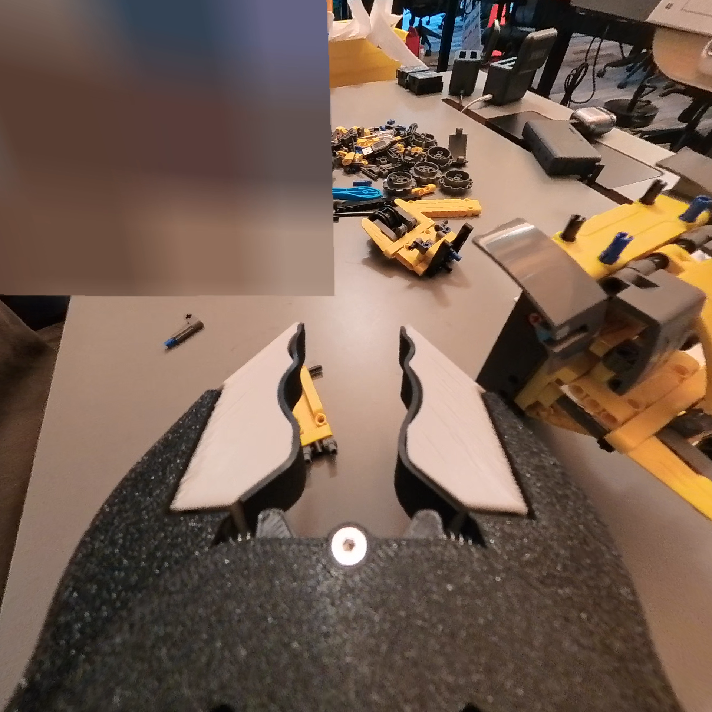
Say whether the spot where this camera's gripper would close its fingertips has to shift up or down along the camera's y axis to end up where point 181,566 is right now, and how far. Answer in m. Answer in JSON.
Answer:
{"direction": "down", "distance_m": 0.051}

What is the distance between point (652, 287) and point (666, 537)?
0.492 ft

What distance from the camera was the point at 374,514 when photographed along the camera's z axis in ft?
0.55

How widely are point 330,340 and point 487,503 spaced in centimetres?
18.9

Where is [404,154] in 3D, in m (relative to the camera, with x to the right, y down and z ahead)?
(0.064, -0.266, 0.394)

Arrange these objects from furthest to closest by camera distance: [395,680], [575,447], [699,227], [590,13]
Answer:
[590,13] > [575,447] > [699,227] > [395,680]

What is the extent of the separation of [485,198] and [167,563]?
42.4cm

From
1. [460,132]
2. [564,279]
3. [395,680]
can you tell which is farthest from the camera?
[460,132]

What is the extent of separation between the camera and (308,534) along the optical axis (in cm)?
16.3

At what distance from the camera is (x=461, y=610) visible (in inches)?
1.75

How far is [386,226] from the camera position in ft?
0.94

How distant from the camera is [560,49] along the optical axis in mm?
1713

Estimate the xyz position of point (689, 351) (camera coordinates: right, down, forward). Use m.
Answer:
(0.252, -0.003, 0.225)

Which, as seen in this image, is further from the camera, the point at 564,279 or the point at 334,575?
the point at 564,279

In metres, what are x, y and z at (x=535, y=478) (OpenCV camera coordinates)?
(0.041, 0.028, 0.068)

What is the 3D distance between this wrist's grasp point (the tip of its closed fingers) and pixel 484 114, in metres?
0.58

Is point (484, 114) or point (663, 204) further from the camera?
point (484, 114)

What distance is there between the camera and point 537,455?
7.3 cm

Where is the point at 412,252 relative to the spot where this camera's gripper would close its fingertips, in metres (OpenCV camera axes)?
(0.053, -0.083, 0.128)

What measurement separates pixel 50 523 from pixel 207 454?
181 mm

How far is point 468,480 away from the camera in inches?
2.65

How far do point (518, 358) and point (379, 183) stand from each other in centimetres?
32.3

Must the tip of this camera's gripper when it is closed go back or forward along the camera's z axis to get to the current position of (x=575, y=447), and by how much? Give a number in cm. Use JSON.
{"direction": "forward", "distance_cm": 3.5}

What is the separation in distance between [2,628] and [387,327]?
27.0 centimetres

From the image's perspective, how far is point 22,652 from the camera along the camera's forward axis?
138 millimetres

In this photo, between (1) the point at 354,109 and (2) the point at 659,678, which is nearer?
(2) the point at 659,678

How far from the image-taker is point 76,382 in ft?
0.72
